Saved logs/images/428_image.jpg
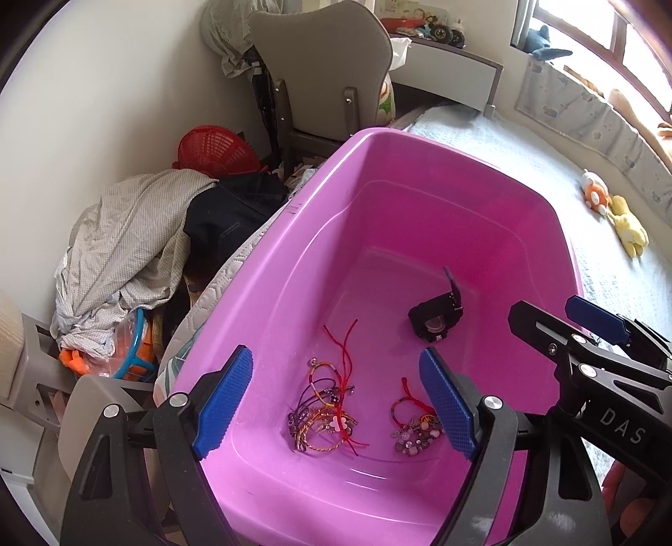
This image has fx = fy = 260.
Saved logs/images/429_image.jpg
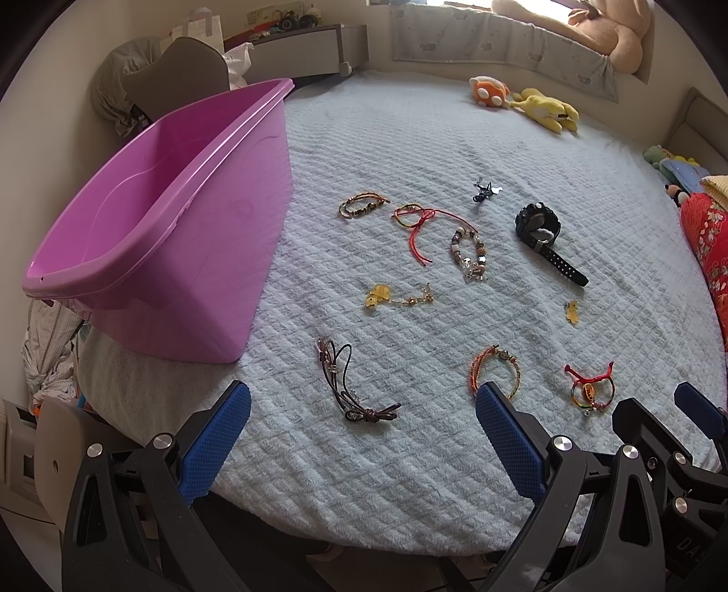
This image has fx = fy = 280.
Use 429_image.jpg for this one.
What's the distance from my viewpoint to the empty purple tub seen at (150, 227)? 4.1 inches or so.
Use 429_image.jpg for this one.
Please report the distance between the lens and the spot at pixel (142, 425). Approximately 8.7 inches.
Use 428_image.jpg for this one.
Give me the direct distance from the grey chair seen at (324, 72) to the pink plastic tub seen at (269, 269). Around 27.3 inches, point to point.
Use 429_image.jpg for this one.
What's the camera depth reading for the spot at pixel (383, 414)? Approximately 8.6 inches.
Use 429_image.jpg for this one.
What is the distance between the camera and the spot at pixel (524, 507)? Around 6.6 inches.
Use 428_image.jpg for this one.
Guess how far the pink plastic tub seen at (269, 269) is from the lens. Around 6.1 inches.
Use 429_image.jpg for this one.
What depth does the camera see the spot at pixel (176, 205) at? It's about 4.7 inches away.
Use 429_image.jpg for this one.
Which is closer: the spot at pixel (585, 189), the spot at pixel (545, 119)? Going with the spot at pixel (585, 189).
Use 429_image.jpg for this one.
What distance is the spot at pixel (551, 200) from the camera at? Somewhere near 15.2 inches.
